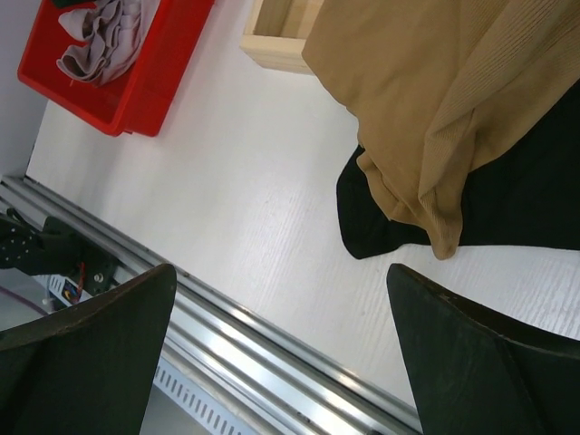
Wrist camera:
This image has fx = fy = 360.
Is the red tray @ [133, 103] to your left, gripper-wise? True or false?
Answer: true
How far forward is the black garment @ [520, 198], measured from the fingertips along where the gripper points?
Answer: 10.3 centimetres
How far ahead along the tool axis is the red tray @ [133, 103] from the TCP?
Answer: 32.4 centimetres
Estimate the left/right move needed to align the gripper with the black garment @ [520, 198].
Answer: right by 17.9 centimetres
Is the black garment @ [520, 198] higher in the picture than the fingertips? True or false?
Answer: true
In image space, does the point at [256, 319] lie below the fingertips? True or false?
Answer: true
